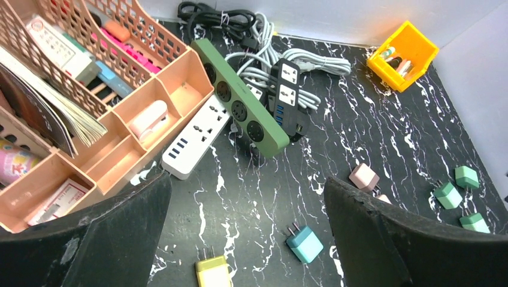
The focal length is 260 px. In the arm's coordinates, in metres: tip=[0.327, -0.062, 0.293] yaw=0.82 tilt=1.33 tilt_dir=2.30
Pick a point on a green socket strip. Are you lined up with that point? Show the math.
Green socket strip: at (245, 109)
Going straight down, the gripper lands at: (186, 232)
Error right in the picture ≈ 0.067 m
Error up in the picture ≈ 0.186 m
Picture right, in the arm's axes = (cos(yaw), sin(yaw)) = (cos(0.82), sin(0.82)) = (0.682, 0.731)
Picture up, in the arm's axes = (-sin(yaw), cos(yaw)) = (-0.731, 0.682)
Move = error right · picture right + error up · picture up = 0.067 · (0.682, 0.731) + 0.186 · (-0.731, 0.682) = (-0.090, 0.176) m
Target = tip + move = (0.327, -0.062) + (-0.090, 0.176) = (0.237, 0.114) m
Distance to move = √((-0.090)² + 0.176²) = 0.198 m
Lined up (within 0.02 m)? 0.198 ≥ 0.02, so no
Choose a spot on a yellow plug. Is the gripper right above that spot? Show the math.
Yellow plug: at (212, 272)
Going straight down, the gripper lands at: (186, 232)
Error right in the picture ≈ 0.036 m
Error up in the picture ≈ -0.055 m
Picture right, in the arm's axes = (cos(yaw), sin(yaw)) = (cos(0.82), sin(0.82)) = (0.682, 0.731)
Picture up, in the arm's axes = (-sin(yaw), cos(yaw)) = (-0.731, 0.682)
Move = error right · picture right + error up · picture up = 0.036 · (0.682, 0.731) + (-0.055) · (-0.731, 0.682) = (0.065, -0.011) m
Target = tip + move = (0.327, -0.062) + (0.065, -0.011) = (0.392, -0.073) m
Distance to move = √(0.065² + (-0.011)²) = 0.066 m
Lined up (within 0.02 m)? 0.066 ≥ 0.02, so no
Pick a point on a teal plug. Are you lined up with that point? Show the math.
Teal plug: at (304, 243)
Going straight down, the gripper lands at: (186, 232)
Error right in the picture ≈ 0.182 m
Error up in the picture ≈ -0.015 m
Picture right, in the arm's axes = (cos(yaw), sin(yaw)) = (cos(0.82), sin(0.82)) = (0.682, 0.731)
Picture up, in the arm's axes = (-sin(yaw), cos(yaw)) = (-0.731, 0.682)
Move = error right · picture right + error up · picture up = 0.182 · (0.682, 0.731) + (-0.015) · (-0.731, 0.682) = (0.135, 0.123) m
Target = tip + move = (0.327, -0.062) + (0.135, 0.123) = (0.462, 0.061) m
Distance to move = √(0.135² + 0.123²) = 0.183 m
Lined up (within 0.02 m)? 0.183 ≥ 0.02, so no
